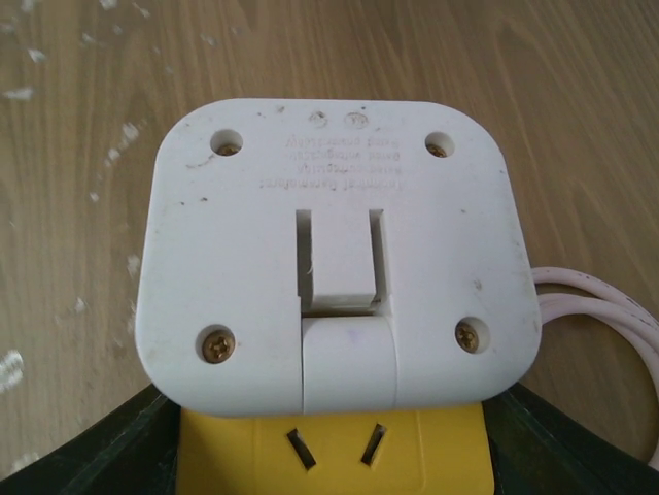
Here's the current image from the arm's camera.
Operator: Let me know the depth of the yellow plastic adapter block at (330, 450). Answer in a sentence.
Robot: Measured from the camera, the yellow plastic adapter block at (330, 450) is 7.0 cm away.
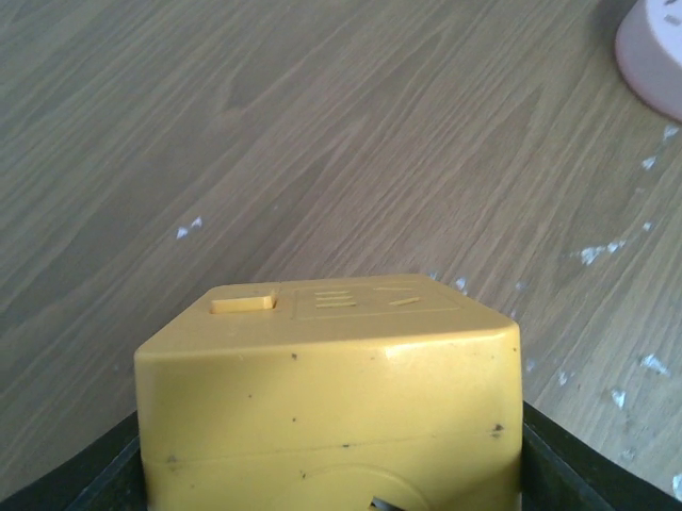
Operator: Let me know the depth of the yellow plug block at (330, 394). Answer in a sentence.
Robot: Measured from the camera, the yellow plug block at (330, 394) is 5.9 cm away.
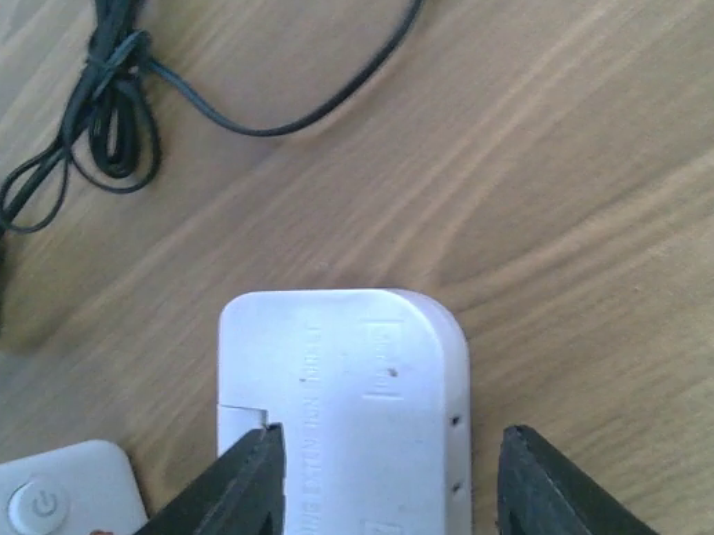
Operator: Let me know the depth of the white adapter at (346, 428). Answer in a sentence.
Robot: Measured from the camera, the white adapter at (346, 428) is 10.5 cm away.
